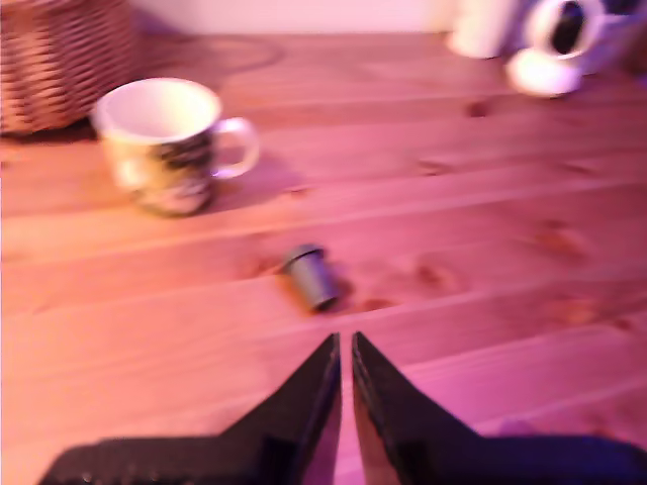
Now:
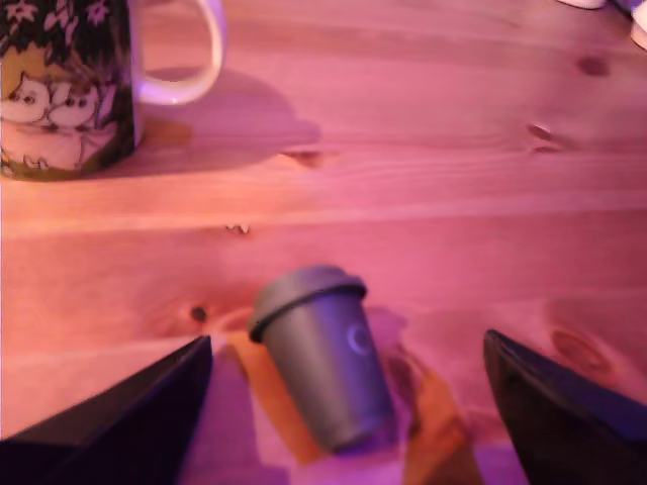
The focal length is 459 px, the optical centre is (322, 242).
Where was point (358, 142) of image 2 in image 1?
[325, 181]
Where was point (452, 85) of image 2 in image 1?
[380, 138]
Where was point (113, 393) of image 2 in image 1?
on the gripper
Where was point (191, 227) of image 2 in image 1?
[248, 233]
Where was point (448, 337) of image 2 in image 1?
[368, 271]
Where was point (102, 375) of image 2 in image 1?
[225, 293]
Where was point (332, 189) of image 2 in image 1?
[312, 208]
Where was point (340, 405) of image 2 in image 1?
[317, 290]
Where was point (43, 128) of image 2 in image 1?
[181, 196]
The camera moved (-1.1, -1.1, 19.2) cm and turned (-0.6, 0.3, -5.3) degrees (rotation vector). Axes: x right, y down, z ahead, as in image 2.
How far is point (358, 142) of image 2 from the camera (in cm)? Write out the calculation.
Match in image 1: (325, 181)
Lens distortion: small
Corrected for the turn = (325, 181) rotated by (0.6, -0.3, 5.3) degrees = (328, 177)
Parallax in y = 177 - 142 = 35 px
Pixels from centre = 177 - 242 = -65 px
Depth = (focal length * move down - pixels from centre * move ahead) / parallax = (459 * (-1.1) - (-65) * 19.2) / 35 = (-504.9 - (-1248)) / 35 = 743.1 / 35 = 21.2 cm
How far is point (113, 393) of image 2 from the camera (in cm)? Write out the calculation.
Match in image 1: it moves with the camera, so can't triangulate
Depth ~ 9.7 cm
